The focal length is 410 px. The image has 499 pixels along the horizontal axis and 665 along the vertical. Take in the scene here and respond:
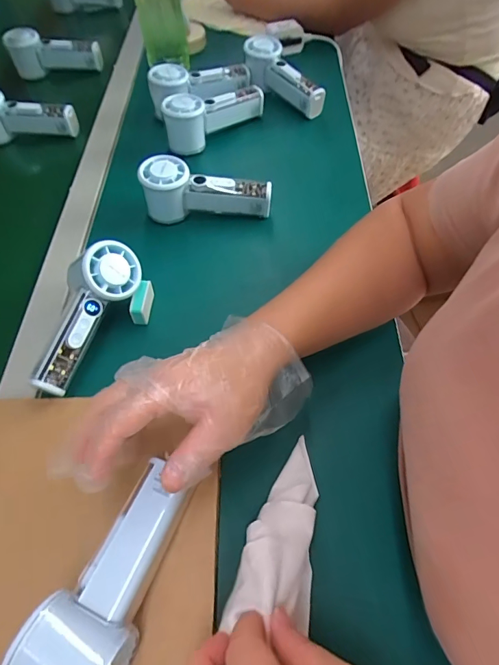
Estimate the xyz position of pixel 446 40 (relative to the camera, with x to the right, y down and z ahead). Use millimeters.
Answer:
(356, -529, 739)

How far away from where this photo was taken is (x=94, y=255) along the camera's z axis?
1.248ft

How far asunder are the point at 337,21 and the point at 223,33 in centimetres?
21.7

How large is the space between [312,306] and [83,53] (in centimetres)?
66.5

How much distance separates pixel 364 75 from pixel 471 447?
88.1 centimetres

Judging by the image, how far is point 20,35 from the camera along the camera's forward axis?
0.655m

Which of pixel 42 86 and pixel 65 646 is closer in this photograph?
pixel 65 646

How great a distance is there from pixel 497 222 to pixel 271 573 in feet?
0.898

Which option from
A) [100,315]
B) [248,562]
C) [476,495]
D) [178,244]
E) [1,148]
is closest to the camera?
[476,495]

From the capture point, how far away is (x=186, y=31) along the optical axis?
0.723 metres

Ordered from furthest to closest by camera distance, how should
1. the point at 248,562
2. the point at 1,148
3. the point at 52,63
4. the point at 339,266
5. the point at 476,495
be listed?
the point at 52,63 > the point at 1,148 > the point at 339,266 > the point at 248,562 > the point at 476,495

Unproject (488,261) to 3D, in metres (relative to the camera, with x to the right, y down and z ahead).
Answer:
(0.147, -0.044, 0.252)

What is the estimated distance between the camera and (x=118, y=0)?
89.1 centimetres

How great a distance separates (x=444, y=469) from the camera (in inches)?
8.65

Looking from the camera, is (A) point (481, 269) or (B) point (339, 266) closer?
(A) point (481, 269)

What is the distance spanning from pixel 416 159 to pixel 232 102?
52.5cm

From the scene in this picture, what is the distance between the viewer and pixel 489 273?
0.797ft

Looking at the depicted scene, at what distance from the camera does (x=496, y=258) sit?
0.245m

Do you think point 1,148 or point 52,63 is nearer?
point 1,148

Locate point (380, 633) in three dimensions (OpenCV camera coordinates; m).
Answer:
(0.091, 0.211, 0.286)

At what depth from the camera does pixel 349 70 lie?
88.0cm

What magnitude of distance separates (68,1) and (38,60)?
0.238 metres

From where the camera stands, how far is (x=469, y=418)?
8.67 inches
